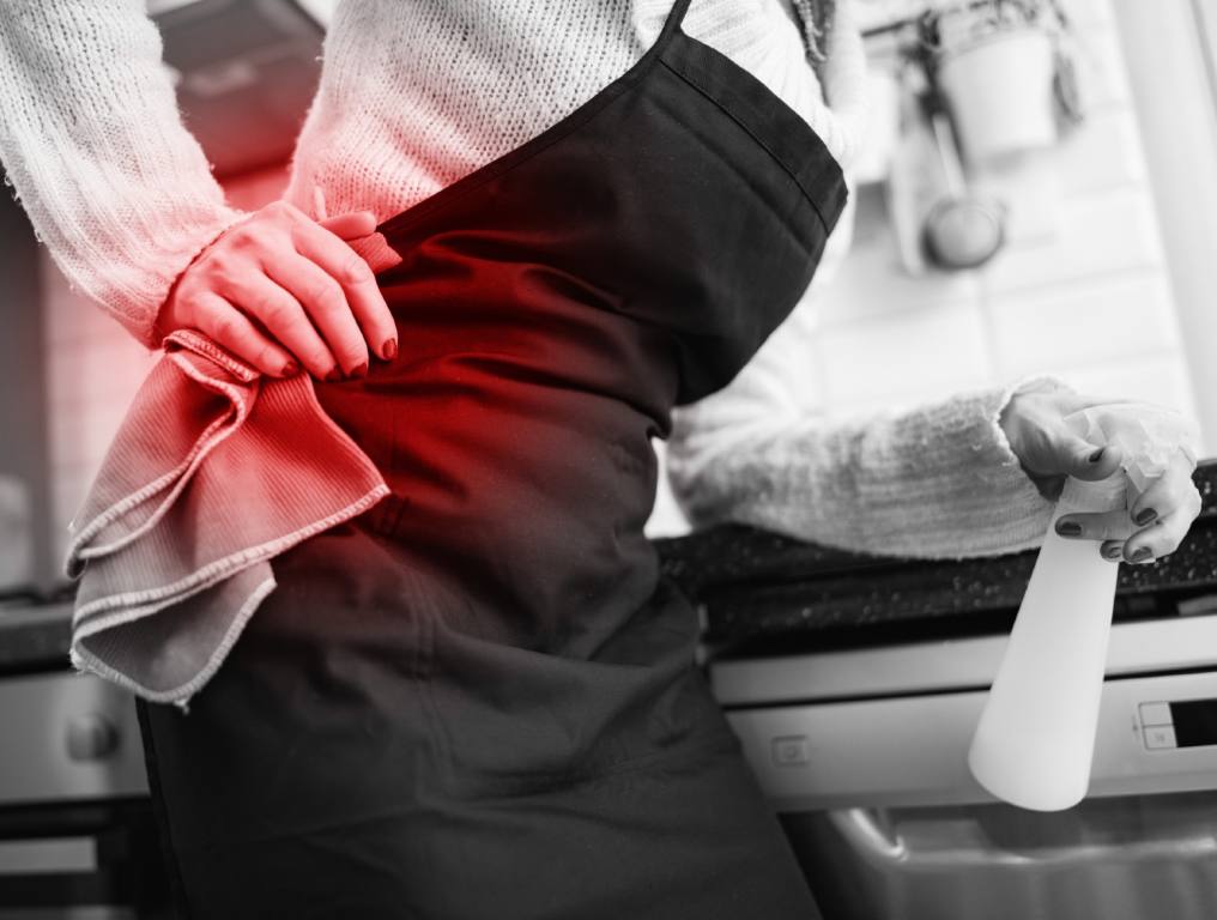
**Depth of the white spray bottle at pixel (1066, 625) from the viewer?
A. 1.565m
B. 0.951m**
B.

**So is the microfiber cloth at pixel (200, 516) further from the camera than 2m, would you say?
A. No
B. Yes**
A.

**How far away does the surface at (26, 83) sit from the point where this was shot?
A. 1.554m
B. 0.873m**
B.

**Is the surface at (744, 41) at less than 0.4m from the camera?
A. No
B. Yes**
A.

**Need depth of the surface at (216, 563) from the camera.
A. 0.826m
B. 1.463m**
A.

**Has the surface at (617, 428) got more than 2m of space between it and the camera?
A. No
B. Yes**
A.

